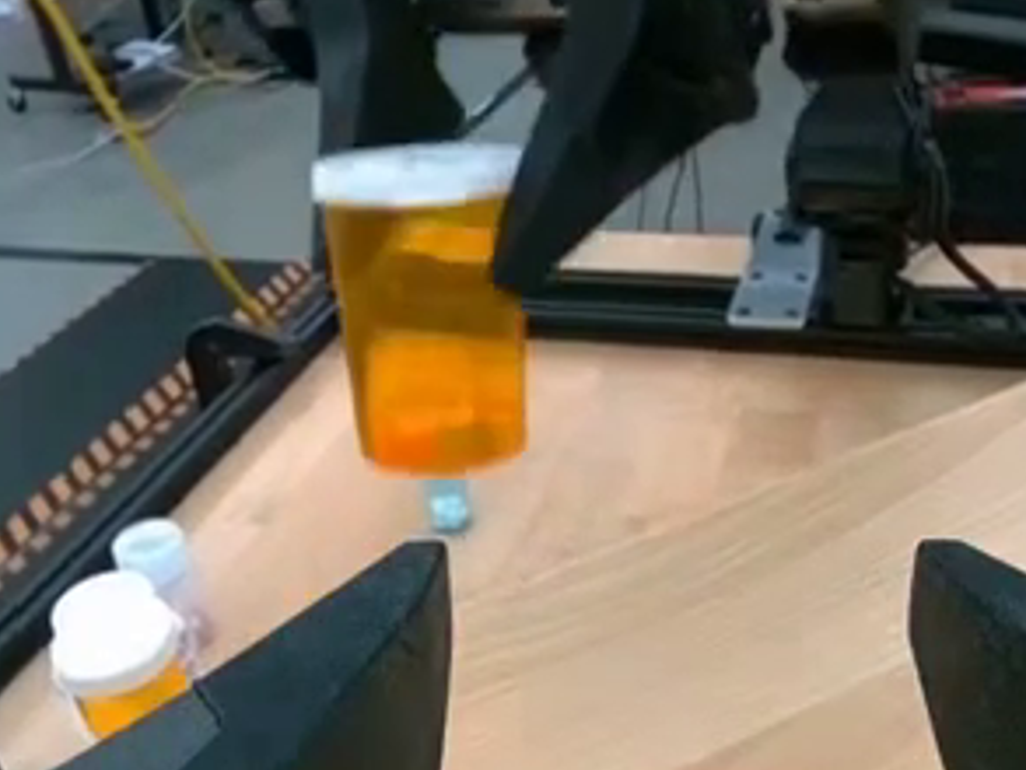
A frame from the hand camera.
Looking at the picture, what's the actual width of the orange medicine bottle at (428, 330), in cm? 3.8
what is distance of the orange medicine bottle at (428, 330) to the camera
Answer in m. 0.236
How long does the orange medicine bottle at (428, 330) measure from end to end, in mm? 69
